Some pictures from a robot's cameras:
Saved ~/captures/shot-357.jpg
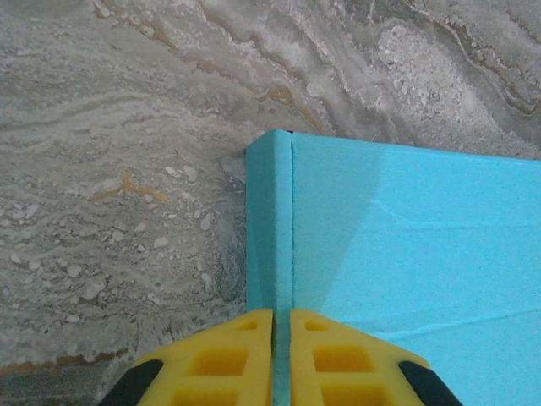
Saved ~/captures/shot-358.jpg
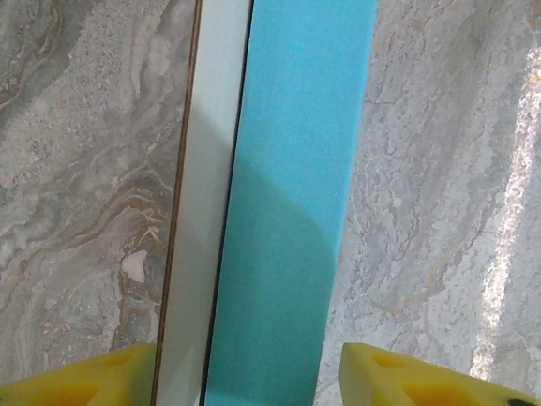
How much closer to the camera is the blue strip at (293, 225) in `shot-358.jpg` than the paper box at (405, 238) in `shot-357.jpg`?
3.6 cm.

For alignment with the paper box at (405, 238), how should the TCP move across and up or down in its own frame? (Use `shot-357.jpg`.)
Right 4.3 cm, up 1.3 cm.

